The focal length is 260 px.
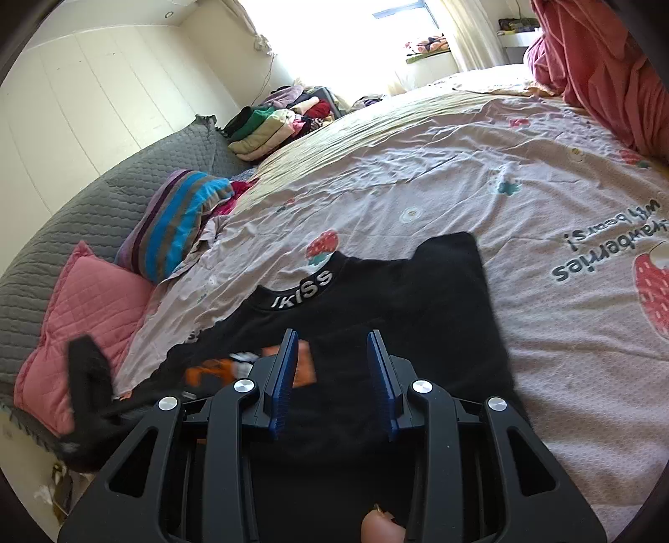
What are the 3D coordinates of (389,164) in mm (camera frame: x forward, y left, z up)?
(480, -116, 223)

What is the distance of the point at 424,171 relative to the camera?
39.7 cm

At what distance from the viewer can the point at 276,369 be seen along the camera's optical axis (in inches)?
3.56

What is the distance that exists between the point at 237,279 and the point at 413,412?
1.373 ft

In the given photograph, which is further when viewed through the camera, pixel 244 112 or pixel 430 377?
pixel 244 112

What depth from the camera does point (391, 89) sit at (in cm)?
203.4

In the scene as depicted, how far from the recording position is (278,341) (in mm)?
286

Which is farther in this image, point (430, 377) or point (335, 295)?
point (335, 295)

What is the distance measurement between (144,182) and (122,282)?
2.107 feet

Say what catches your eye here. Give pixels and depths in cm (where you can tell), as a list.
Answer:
- pink strawberry-print sheet (460,167): 35.1 cm
- rumpled pink duvet (606,63)
- grey quilt (125,188): 89.1 cm
- pink quilted cushion (92,318)
- striped pillow (180,222): 78.7 cm

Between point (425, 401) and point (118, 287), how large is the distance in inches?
37.21

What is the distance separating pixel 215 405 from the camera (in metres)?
0.065

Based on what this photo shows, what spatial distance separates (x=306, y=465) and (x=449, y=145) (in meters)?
0.535

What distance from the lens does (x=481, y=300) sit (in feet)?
0.604

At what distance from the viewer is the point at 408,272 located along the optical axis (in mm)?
250

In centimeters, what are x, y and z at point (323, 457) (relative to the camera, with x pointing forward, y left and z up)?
(15.6, 0.7, -13.7)

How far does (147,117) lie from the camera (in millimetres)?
1228

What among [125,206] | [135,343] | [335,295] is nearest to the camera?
[335,295]
